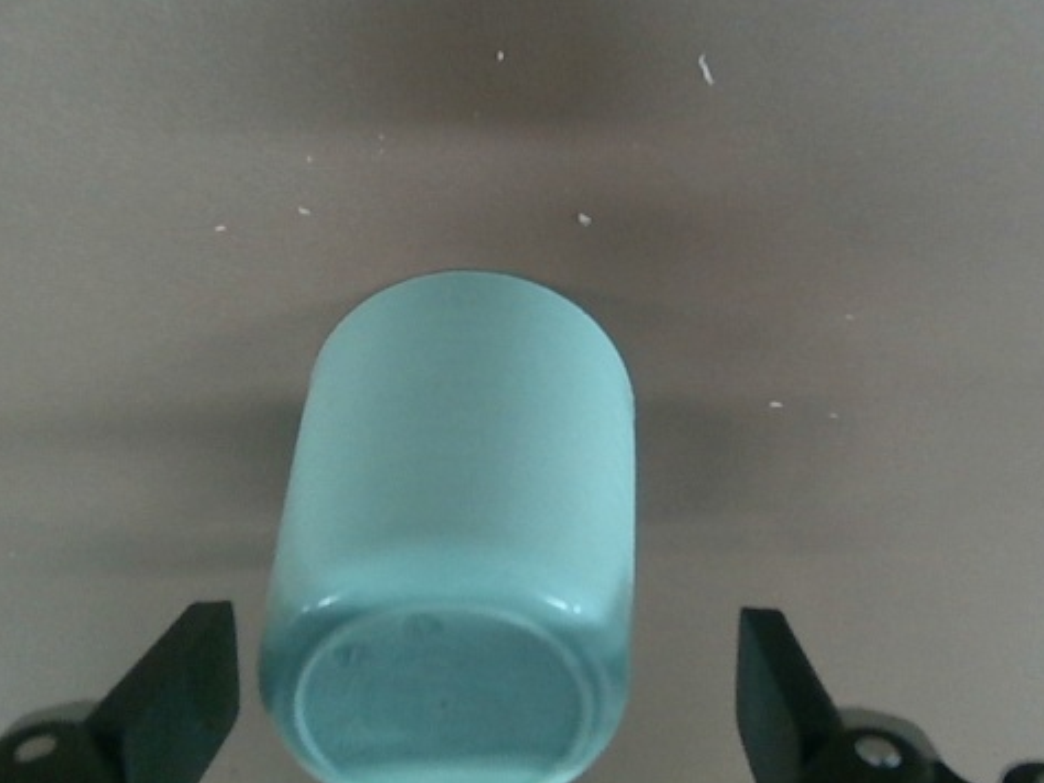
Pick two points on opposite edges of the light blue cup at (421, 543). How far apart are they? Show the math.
Actual span ≈ 5.9 cm
Edges: (280, 536), (631, 554)
Span in the image = √((631 - 280)² + (554 - 536)²) = 351 px
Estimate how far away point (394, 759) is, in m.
0.130
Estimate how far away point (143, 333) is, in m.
0.187
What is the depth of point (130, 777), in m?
0.113
